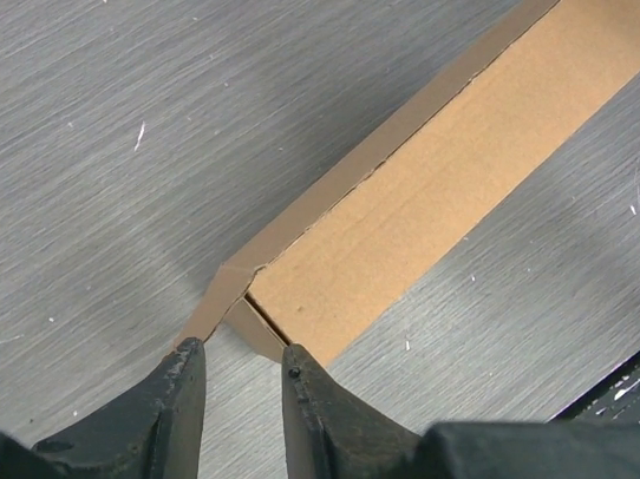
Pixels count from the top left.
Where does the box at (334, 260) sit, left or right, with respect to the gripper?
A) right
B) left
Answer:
A
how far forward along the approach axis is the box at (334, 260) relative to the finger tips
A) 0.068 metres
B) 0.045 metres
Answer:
A
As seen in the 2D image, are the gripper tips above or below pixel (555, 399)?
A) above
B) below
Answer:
A
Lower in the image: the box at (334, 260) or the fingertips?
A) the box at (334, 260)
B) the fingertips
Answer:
B
